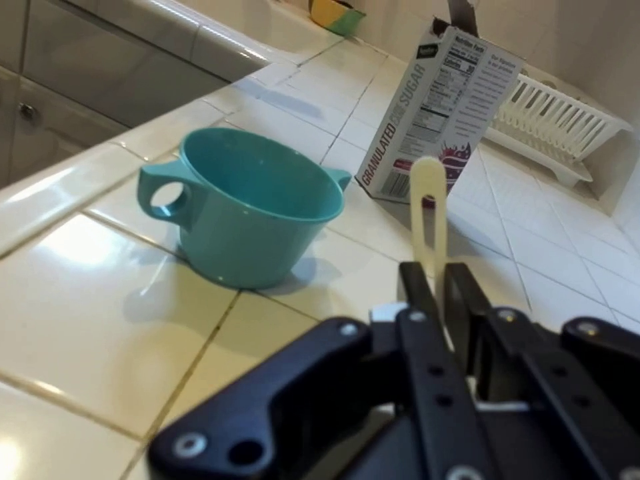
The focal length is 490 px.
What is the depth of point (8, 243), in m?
0.24
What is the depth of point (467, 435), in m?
0.08
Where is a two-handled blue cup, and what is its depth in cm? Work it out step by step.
Location: (250, 239)
Endpoints: (141, 167), (312, 240)
Span in pixels = sqrt((312 - 141)^2 + (240 - 167)^2) = 186 px
Real span: about 9.3 cm
Depth = focal length * real span / span in pixels = 490 * 9.3 / 186 = 24.5 cm
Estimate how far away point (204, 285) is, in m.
0.27
